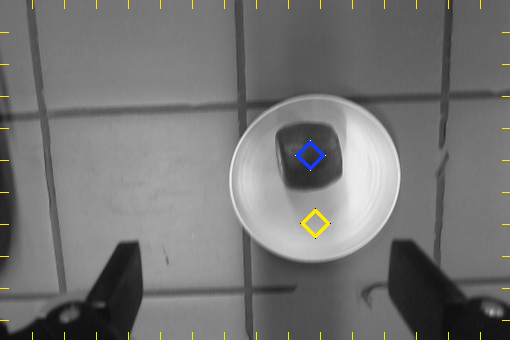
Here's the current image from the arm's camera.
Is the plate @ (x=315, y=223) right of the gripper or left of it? Right.
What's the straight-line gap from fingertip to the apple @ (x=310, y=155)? Around 10.0 inches.
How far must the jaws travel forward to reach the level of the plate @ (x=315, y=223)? Around 12.8 inches.
